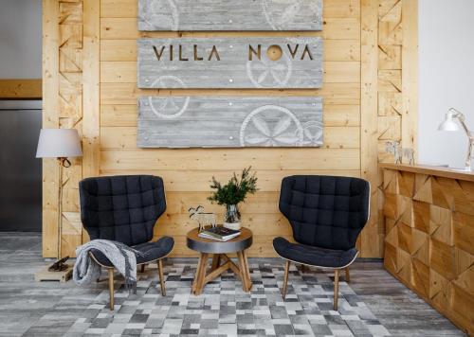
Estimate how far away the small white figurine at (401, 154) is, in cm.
304.3
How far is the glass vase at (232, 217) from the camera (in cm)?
284.0
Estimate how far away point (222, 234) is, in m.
2.633
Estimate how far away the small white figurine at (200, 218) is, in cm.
280.7
